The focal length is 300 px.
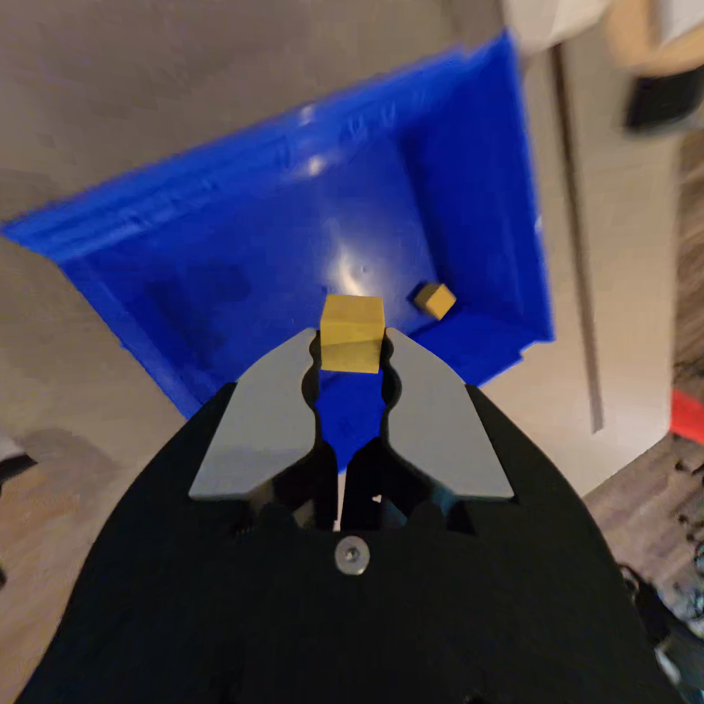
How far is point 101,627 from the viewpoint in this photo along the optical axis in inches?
1.75

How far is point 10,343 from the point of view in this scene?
21.7 cm

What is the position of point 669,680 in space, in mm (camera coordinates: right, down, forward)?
(44, 46, 41)

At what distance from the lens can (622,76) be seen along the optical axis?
0.315 meters

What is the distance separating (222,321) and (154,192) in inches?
4.81

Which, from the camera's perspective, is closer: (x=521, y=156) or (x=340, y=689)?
(x=340, y=689)

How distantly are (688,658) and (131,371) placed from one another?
2.350 m

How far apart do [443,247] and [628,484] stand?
2699mm

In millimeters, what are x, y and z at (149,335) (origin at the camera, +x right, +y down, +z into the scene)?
(-140, -12, 204)

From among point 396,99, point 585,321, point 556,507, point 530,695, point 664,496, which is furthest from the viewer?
point 664,496

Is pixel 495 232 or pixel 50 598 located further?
pixel 50 598

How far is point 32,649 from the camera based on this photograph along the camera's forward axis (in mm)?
1061

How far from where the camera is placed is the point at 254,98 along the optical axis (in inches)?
8.73

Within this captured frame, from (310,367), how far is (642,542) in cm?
359.6

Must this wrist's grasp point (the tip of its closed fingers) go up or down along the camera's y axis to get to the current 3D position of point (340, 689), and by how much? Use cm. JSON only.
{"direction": "down", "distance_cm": 5.1}

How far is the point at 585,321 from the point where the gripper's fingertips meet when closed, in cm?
41.1

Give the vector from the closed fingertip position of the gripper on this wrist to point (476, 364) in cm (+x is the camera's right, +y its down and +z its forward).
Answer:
(10.8, 1.9, 11.1)

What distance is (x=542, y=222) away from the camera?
335 mm

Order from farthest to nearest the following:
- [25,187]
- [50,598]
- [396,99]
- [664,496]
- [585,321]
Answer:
[664,496] → [50,598] → [585,321] → [25,187] → [396,99]

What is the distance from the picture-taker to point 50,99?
7.43 inches

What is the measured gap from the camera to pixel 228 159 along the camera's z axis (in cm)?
15.1

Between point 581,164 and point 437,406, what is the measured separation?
404mm

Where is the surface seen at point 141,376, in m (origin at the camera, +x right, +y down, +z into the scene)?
(-0.179, 0.021, 0.250)

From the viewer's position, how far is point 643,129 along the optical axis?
1.052 ft

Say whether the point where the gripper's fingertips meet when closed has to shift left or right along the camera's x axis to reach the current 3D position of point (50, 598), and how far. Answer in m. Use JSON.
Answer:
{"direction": "left", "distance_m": 1.047}

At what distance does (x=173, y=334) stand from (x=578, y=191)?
450 millimetres

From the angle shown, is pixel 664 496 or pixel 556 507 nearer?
pixel 556 507
